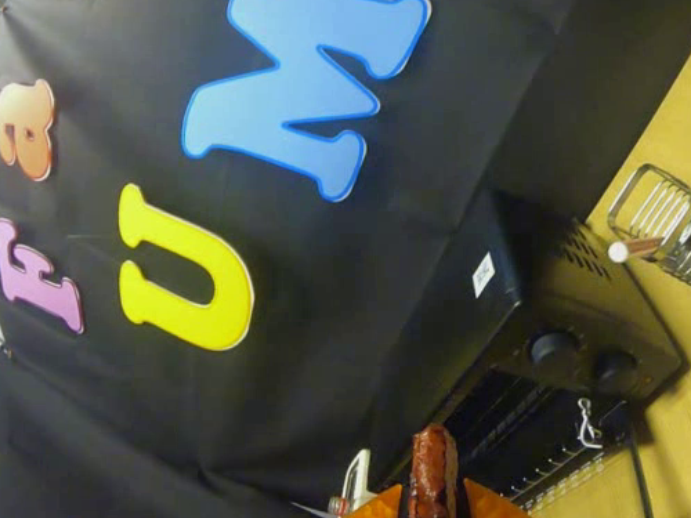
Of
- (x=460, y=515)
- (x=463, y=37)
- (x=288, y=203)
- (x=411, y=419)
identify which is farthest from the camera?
(x=288, y=203)

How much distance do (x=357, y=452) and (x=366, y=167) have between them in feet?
2.108

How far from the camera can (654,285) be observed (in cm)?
37.9

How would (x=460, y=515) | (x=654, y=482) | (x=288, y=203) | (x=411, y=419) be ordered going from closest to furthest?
(x=460, y=515) < (x=654, y=482) < (x=411, y=419) < (x=288, y=203)

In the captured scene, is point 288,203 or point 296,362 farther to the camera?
point 296,362

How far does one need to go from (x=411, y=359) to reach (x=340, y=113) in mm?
386

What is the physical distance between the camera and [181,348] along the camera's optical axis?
83.7 cm

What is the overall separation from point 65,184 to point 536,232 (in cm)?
83.2

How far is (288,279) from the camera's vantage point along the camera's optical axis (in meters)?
0.723

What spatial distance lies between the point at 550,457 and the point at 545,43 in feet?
1.853

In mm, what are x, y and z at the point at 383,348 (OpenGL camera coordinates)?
(63, -173, -737)

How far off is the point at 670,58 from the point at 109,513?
1617mm

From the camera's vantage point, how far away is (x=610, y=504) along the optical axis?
279 mm

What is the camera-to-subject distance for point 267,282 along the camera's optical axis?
73.5cm

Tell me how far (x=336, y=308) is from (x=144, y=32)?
0.633m

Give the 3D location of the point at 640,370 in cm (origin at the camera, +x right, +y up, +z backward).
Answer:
(24.0, -10.2, -29.4)

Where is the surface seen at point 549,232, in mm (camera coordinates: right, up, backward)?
(194, 32, -394)

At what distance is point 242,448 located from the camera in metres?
0.884

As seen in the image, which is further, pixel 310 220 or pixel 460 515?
pixel 310 220

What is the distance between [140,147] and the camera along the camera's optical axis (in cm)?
67.6

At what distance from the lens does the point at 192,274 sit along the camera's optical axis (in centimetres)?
75.8

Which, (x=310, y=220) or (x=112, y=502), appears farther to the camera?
(x=112, y=502)

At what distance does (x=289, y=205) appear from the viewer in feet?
2.189
